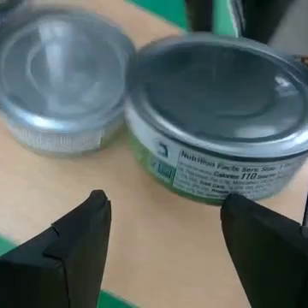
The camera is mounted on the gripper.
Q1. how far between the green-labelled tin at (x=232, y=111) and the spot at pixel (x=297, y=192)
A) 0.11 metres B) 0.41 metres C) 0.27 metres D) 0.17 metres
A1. A

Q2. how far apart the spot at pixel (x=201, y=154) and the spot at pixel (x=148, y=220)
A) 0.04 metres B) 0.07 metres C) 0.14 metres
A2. B

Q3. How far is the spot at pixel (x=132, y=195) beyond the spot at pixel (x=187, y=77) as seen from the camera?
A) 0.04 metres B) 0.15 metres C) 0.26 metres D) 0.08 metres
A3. A

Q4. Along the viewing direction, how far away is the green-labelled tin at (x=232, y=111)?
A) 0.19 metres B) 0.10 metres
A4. B

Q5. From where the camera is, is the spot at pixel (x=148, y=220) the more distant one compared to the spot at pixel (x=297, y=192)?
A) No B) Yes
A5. A

